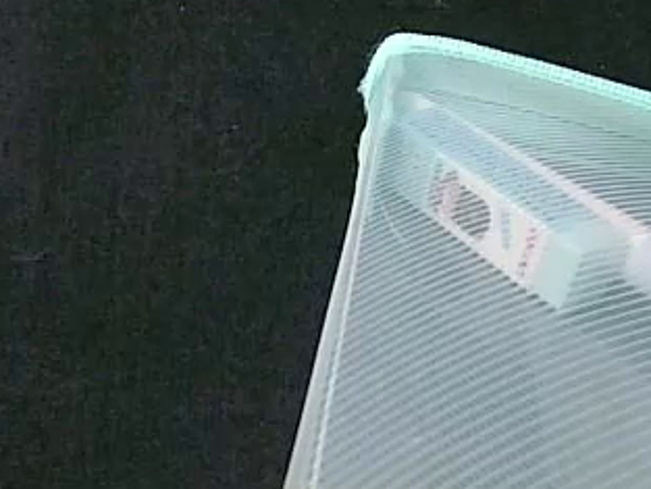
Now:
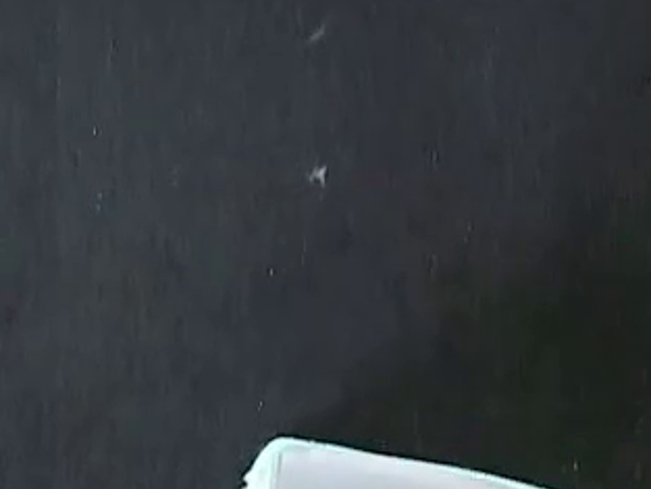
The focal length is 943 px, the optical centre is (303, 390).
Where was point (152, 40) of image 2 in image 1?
out of view
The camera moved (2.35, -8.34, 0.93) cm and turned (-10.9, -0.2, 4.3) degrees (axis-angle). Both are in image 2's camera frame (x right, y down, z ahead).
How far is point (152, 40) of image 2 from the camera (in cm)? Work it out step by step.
In image 1: out of view, so can't triangulate
Estimated depth: about 16.9 cm
